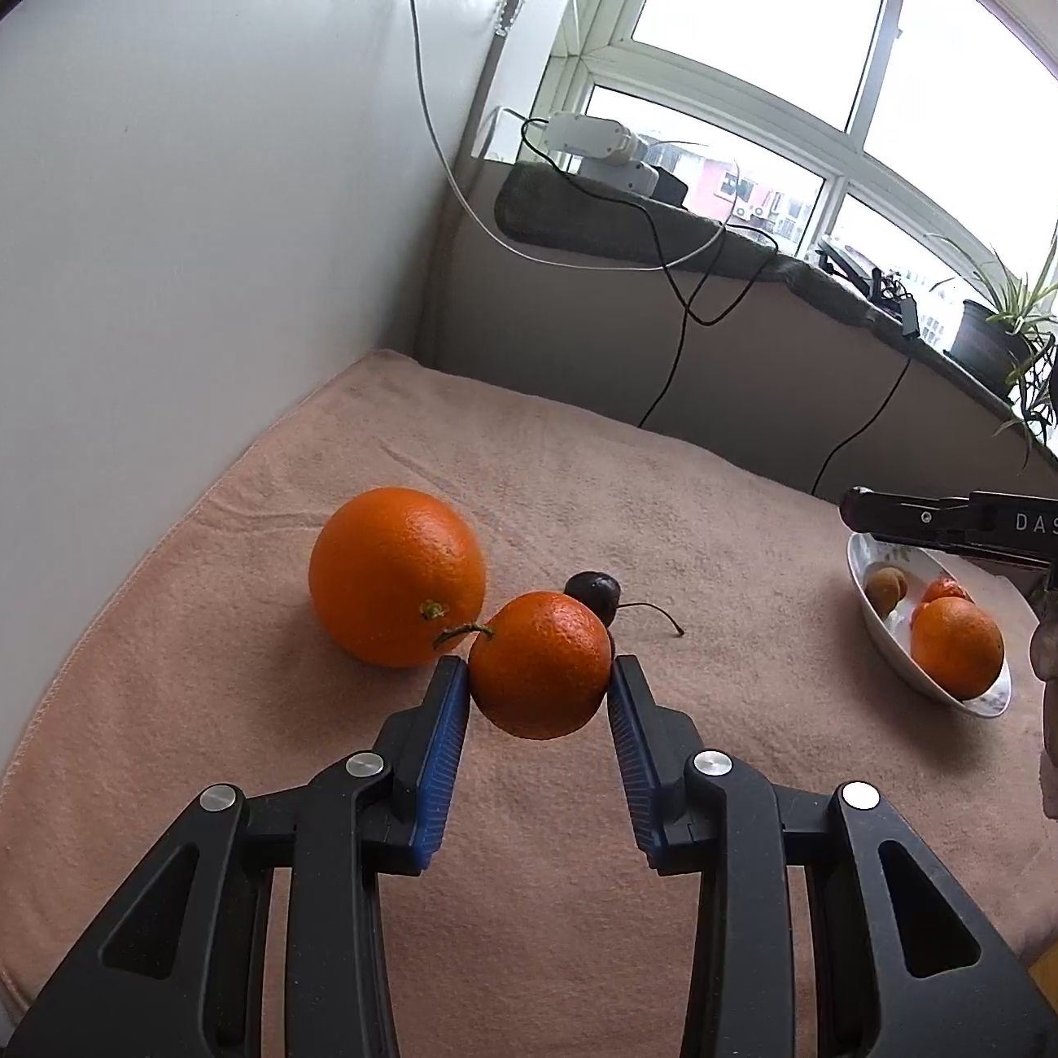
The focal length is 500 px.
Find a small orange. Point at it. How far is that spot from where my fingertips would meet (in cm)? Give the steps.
Where the fingertips would meet: pixel (537, 672), depth: about 13.1 cm
Small orange: pixel (541, 666), depth: about 10.5 cm
Forward = object depth - fingertip depth = 10.5 - 13.1 = -2.6 cm
Right of the fingertips: about 0.1 cm
Down from the fingertips: about -0.8 cm
Straight-line distance = sqrt(forward^2 + right^2 + down^2) = sqrt((-2.6)^2 + 0.1^2 + (-0.8)^2) = 2.7 cm
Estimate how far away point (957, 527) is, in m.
0.141
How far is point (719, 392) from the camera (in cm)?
49.8
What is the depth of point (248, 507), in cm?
21.4
